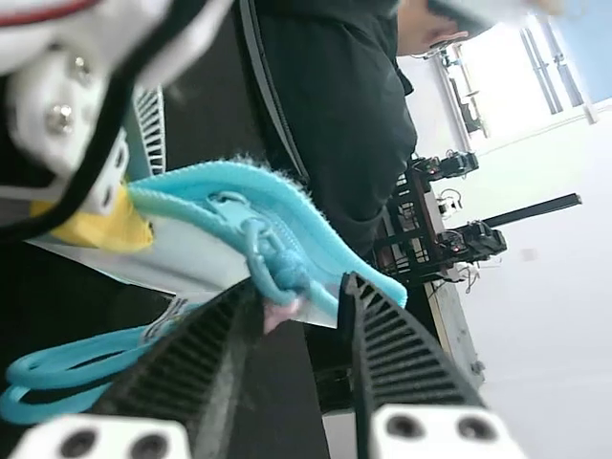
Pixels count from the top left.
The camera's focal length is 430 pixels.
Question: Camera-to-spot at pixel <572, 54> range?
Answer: 2.81 metres

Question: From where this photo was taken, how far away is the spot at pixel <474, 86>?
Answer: 3.11 metres

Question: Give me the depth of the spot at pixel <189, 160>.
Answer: 0.40 metres

